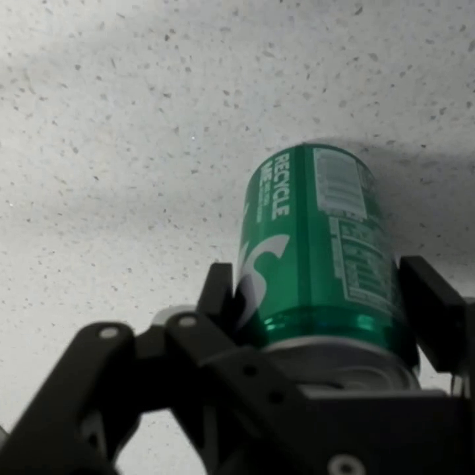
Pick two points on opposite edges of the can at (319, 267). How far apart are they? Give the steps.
Actual span ≈ 5.1 cm
Edges: (238, 267), (395, 267)
Apparent span = 395 − 238 = 157 px
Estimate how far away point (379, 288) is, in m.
0.142
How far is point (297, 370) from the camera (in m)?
0.129
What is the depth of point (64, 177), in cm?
24.0
